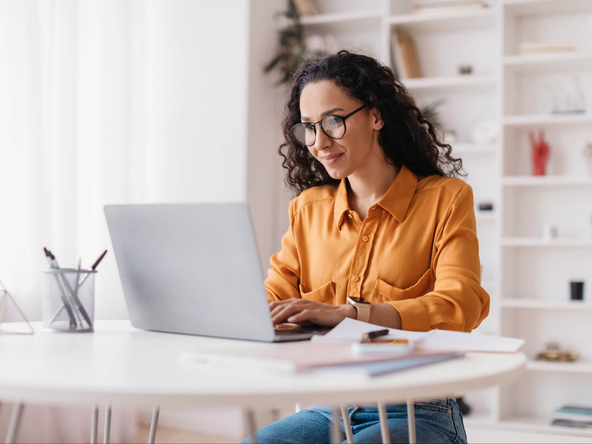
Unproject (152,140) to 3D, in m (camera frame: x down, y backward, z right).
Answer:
(-0.42, -3.30, -0.74)

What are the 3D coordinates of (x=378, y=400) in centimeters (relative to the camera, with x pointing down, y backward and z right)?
(18, -65, 8)

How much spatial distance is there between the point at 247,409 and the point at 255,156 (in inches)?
106

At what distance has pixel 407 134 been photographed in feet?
5.11

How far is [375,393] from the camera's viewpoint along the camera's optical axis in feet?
2.14

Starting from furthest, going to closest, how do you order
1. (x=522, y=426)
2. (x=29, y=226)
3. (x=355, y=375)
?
(x=522, y=426) > (x=29, y=226) > (x=355, y=375)

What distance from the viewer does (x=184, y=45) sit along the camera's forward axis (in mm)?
3315

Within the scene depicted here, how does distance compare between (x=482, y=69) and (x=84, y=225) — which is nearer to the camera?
(x=84, y=225)

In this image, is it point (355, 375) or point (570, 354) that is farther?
point (570, 354)

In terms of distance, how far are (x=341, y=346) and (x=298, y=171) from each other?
85 cm

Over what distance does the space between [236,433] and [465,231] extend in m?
2.16

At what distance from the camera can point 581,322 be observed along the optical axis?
3.34m

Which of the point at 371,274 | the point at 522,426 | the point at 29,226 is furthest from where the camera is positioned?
the point at 522,426

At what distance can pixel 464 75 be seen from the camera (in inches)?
134

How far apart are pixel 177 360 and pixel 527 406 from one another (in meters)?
3.08

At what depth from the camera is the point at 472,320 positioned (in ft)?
4.01

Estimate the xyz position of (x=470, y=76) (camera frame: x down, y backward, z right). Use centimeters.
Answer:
(-76, -336, 91)

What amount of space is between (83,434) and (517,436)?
5.86 feet

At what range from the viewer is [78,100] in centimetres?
284

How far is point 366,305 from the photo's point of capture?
111 centimetres

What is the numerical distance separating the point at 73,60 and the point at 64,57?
4cm

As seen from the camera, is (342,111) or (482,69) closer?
(342,111)

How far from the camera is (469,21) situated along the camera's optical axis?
3461 mm
